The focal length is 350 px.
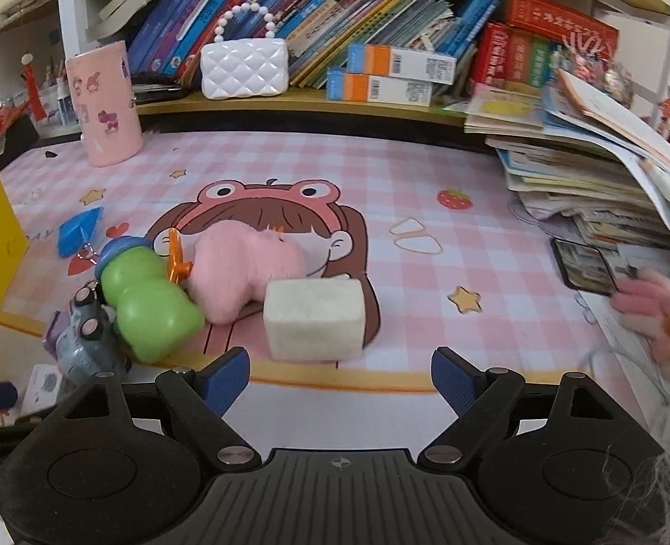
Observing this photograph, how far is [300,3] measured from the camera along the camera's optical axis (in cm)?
39.1

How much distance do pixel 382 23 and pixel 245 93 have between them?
21.9 centimetres

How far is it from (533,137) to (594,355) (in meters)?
0.218

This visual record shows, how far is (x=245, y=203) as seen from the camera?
12.57 inches

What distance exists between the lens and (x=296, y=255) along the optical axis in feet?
0.720

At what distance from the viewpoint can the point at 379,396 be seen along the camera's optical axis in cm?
18.7

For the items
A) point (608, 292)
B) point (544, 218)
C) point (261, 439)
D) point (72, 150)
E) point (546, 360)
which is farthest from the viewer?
point (72, 150)

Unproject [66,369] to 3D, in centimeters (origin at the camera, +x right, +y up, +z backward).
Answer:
(-15.1, -5.5, -15.1)

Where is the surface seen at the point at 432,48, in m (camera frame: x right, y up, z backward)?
(0.140, 0.321, -0.420)

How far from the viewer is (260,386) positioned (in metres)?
0.188

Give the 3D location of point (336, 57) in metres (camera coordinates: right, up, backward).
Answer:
(0.001, 0.306, -0.440)

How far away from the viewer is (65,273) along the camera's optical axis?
24.3 centimetres

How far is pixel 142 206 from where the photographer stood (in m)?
0.315

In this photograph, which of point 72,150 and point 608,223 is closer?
point 608,223

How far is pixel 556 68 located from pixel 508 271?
0.349m

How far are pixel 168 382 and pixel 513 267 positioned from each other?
269mm

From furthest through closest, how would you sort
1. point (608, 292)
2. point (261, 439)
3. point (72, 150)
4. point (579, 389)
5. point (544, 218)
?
point (72, 150) > point (544, 218) > point (608, 292) > point (261, 439) > point (579, 389)

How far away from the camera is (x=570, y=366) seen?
0.197 metres

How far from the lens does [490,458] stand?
53mm

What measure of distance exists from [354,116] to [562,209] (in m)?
0.306

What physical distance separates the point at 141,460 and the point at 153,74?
611mm

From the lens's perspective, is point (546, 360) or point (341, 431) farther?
point (546, 360)
